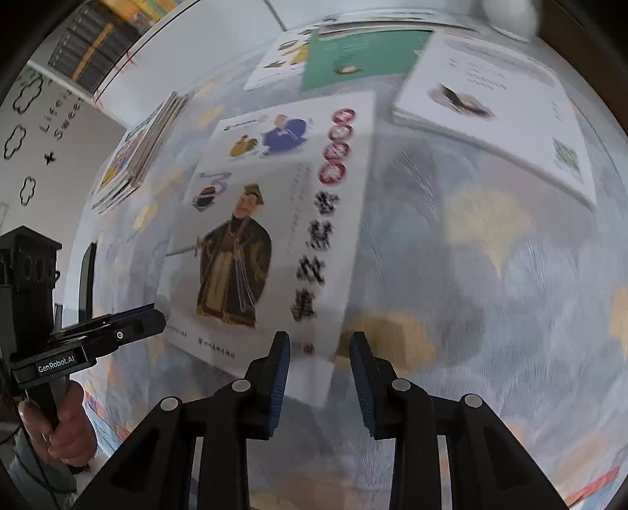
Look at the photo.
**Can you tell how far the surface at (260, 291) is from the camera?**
Close to 140 millimetres.

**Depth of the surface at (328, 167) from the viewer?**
Somewhere near 142 millimetres.

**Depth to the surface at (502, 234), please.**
I'd estimate 98 millimetres.

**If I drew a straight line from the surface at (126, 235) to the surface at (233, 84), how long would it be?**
Around 244 millimetres.

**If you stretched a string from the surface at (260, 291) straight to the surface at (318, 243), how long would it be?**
About 44 millimetres, straight-line.

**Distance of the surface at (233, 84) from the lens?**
Looks like 240 millimetres.

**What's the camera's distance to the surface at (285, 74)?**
Its depth is about 199 millimetres.

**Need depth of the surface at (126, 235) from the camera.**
The surface at (126, 235) sits about 236 millimetres away.

